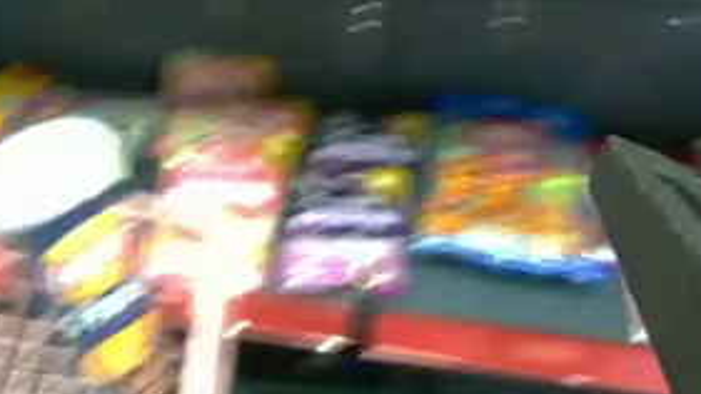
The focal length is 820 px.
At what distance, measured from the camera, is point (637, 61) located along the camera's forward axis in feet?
2.93

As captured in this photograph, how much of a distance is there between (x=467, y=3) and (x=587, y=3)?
0.12 metres

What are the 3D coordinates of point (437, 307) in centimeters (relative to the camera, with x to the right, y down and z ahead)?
(7.3, 9.9, 73.1)

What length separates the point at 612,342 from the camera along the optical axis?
0.73 meters

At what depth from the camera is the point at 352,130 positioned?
0.87 metres

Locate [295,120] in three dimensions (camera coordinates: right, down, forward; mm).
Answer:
(-62, -80, 879)

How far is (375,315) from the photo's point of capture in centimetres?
72.5

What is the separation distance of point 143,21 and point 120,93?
94mm

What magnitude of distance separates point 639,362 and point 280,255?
31.7 cm

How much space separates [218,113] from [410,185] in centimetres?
22.2

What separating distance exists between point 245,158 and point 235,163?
1.2cm

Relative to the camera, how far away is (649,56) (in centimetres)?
88.7

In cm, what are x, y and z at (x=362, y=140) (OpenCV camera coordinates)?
(1.0, -5.7, 86.3)

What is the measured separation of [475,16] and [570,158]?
0.17 metres

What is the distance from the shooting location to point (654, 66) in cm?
89.6

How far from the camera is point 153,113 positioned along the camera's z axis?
2.876ft

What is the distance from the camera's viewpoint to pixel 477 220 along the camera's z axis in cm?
77.1

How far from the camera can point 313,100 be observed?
3.040 feet
